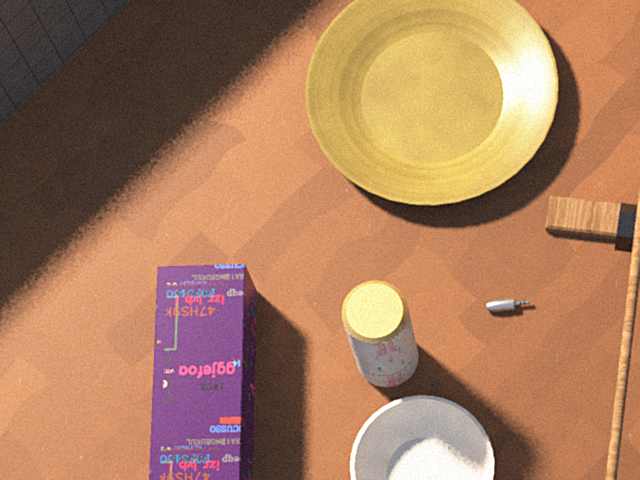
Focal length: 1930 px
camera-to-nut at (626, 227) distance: 1.45 metres
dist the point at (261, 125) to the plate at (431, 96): 0.16 metres
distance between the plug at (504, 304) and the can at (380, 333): 0.17 metres
